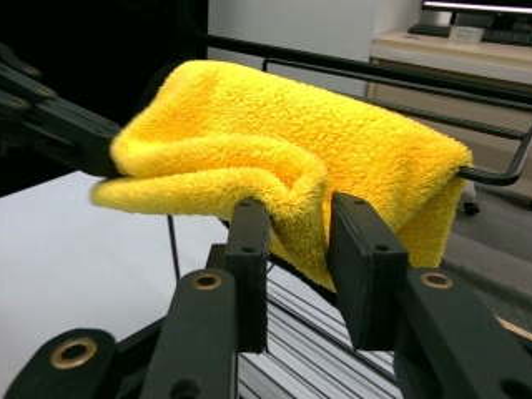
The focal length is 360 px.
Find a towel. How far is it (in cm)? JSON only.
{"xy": [231, 120], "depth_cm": 16.2}
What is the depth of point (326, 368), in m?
0.34
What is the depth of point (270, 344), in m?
0.36
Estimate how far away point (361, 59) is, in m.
1.34
